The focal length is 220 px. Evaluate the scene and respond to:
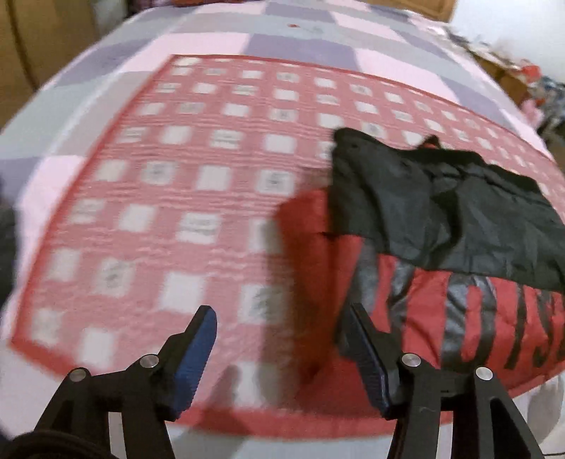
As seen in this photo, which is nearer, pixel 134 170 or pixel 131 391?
pixel 131 391

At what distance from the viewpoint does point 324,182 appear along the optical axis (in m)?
0.271

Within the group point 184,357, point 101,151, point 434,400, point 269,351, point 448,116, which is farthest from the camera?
point 448,116

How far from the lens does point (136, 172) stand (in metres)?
0.251

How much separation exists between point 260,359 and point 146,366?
0.142m

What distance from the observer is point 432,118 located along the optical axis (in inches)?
14.91

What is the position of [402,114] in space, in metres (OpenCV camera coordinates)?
(0.260, -0.248, 0.366)

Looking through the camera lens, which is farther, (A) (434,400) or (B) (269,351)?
(B) (269,351)

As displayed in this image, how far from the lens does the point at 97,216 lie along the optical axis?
0.716ft

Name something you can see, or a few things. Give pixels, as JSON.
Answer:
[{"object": "red checked blanket", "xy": [176, 197]}]

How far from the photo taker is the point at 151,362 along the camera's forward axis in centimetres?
6.4

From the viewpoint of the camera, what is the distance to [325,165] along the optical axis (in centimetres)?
28.4

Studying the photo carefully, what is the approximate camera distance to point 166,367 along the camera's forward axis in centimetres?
6.3

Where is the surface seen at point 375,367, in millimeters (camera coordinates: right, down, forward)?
(35, 47, 65)

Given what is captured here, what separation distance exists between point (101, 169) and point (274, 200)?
25.7 centimetres

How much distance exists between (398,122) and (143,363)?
1.572 ft

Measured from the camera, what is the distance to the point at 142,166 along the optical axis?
0.256 m
